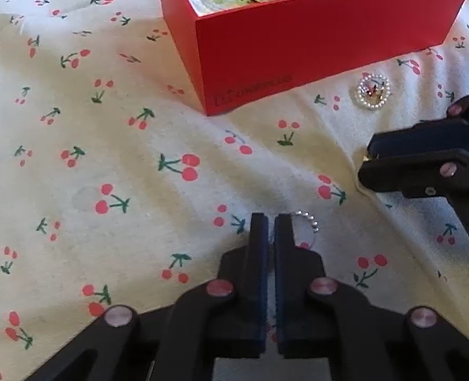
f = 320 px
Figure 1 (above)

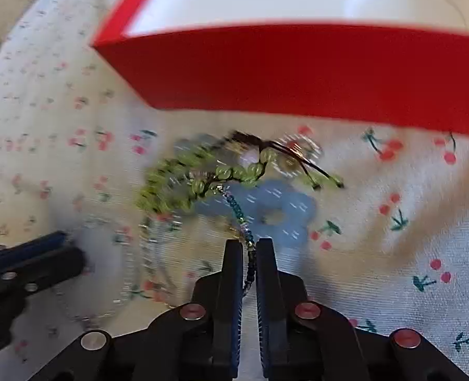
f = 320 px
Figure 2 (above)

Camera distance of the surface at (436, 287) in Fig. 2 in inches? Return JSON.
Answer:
{"value_in": 3.8}
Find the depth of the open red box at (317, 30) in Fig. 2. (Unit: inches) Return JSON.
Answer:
{"value_in": 3.4}
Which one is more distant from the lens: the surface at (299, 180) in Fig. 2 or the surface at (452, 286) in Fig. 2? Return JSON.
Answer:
{"value": "surface at (299, 180) in Fig. 2"}
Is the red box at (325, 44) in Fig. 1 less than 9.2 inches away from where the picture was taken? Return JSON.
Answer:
{"value": true}
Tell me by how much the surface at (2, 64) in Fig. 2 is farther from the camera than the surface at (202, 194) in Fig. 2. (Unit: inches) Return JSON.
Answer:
{"value_in": 8.7}
